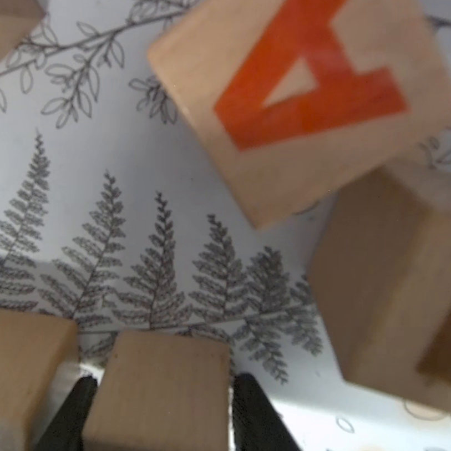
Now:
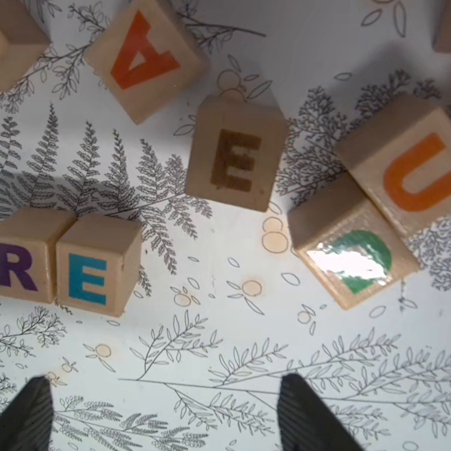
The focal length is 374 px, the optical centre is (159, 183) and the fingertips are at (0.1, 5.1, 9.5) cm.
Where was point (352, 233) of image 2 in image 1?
out of view
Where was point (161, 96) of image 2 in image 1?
[334, 175]
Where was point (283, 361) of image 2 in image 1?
out of view
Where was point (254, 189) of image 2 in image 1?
out of view
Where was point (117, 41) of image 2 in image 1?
[247, 28]
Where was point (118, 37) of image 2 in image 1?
[250, 16]
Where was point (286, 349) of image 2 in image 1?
out of view
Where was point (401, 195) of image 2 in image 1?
out of view
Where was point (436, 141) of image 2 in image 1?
out of view
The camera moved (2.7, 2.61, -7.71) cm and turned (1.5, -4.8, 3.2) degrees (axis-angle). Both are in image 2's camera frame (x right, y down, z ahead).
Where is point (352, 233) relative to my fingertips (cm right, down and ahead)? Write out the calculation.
Match in image 1: out of view, so can't triangulate
Depth by eye ≈ 12.5 cm
Right of the camera = (x - centre x) × depth / focal length = (352 - 159) × 12.5 / 374 = 6.5 cm
Down from the camera = (y - centre y) × depth / focal length = (233 - 183) × 12.5 / 374 = 1.7 cm
From the fingertips = (right, down, depth) - fingertips = (6.5, 1.7, 12.5) - (0.1, 5.1, 9.5) = (6.4, -3.4, 3.0) cm
Between the fingers? no
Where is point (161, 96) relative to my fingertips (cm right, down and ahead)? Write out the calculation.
Match in image 1: (334, 175)
Lens distortion: small
With the camera's turn undone = (334, 175) rotated by (-1.5, 4.8, -3.2) degrees = (373, 174)
Parallax in x = 373 - 161 = 212 px
Pixels from centre = 373 - 159 = 214 px
Depth = (focal length × move right - pixels from centre × move ahead) / parallax = (374 × 2.7 - 214 × (-7.71)) / 212 = (1009.8 - (-1649.94)) / 212 = 2659.74 / 212 = 12.5 cm
Right of the camera ≈ 0.0 cm
Down from the camera ≈ -2.7 cm
From the fingertips = (right, down, depth) - fingertips = (0.0, -2.7, 12.5) - (0.1, 5.1, 9.5) = (-0.1, -7.8, 3.0) cm
Between the fingers? no
